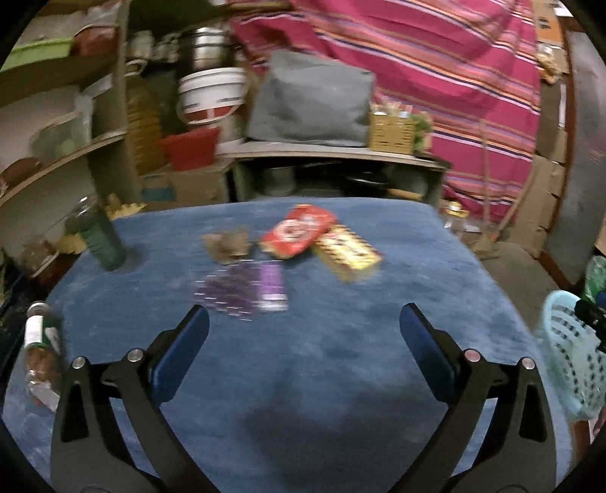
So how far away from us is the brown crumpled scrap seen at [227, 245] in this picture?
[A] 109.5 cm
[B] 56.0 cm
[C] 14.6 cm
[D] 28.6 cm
D
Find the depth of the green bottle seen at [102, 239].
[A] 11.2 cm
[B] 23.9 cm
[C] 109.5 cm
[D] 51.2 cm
B
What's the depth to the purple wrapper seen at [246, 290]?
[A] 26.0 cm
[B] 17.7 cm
A
